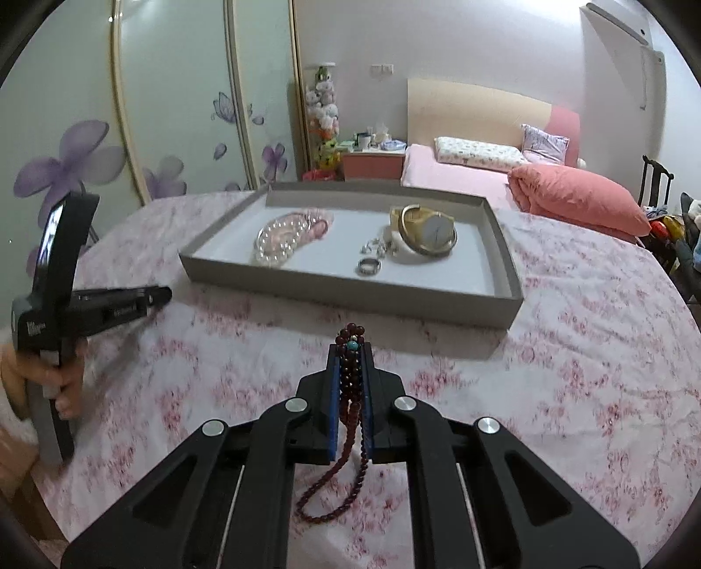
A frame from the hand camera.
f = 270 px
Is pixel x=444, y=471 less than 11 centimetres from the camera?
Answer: yes
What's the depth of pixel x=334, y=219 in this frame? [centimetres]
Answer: 34.4 centimetres
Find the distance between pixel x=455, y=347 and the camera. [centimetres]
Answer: 18.7 centimetres
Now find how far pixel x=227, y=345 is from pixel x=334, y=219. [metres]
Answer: 0.212 metres
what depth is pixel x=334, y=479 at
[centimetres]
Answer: 12.2 centimetres
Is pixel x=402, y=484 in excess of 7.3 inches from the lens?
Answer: no
